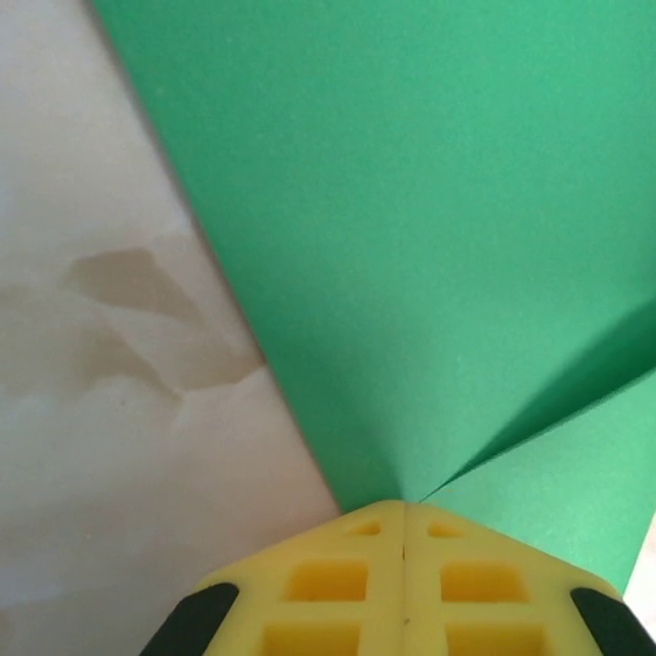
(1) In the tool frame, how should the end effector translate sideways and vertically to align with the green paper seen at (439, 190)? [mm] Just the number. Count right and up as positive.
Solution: 5, 55
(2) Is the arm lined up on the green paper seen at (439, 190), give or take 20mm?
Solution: No.
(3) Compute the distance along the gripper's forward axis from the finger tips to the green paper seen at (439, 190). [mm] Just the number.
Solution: 16
